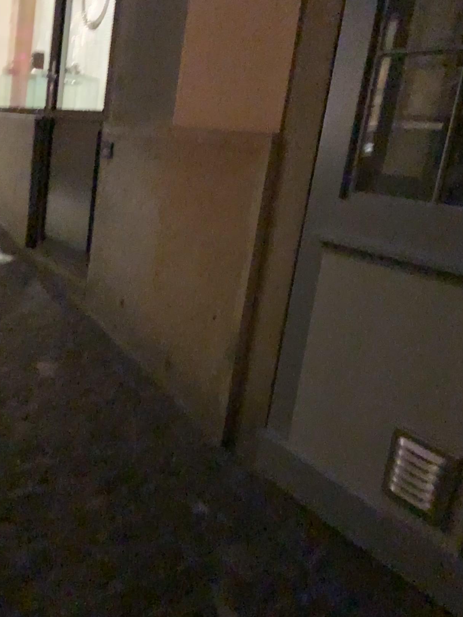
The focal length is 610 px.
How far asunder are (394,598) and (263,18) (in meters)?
1.81

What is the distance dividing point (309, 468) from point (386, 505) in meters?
0.29

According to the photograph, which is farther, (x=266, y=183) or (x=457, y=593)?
(x=266, y=183)

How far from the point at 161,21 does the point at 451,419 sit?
2.02 m

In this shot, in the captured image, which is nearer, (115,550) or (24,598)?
(24,598)

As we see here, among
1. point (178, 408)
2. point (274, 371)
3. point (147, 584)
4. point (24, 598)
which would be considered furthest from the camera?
point (178, 408)

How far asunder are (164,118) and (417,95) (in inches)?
47.3

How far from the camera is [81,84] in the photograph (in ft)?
11.6

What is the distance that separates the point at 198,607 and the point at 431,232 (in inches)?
43.7

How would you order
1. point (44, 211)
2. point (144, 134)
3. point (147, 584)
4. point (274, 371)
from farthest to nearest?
point (44, 211)
point (144, 134)
point (274, 371)
point (147, 584)

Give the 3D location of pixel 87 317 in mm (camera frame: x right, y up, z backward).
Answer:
(-730, -45, -3082)

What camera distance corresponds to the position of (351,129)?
1760 mm

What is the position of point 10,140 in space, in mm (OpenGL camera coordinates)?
(-1470, 1115, -4062)

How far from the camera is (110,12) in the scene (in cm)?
304

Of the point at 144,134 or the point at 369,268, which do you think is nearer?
the point at 369,268

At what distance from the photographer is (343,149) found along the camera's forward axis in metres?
1.77

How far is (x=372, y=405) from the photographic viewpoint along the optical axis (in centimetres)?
166

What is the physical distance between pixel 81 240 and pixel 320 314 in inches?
74.2

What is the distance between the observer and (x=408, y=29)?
5.47 ft

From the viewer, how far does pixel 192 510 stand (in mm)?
1855

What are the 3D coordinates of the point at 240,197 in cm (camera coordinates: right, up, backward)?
(3, 38, -207)

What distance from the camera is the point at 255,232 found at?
2.02 meters

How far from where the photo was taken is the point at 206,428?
88.1 inches
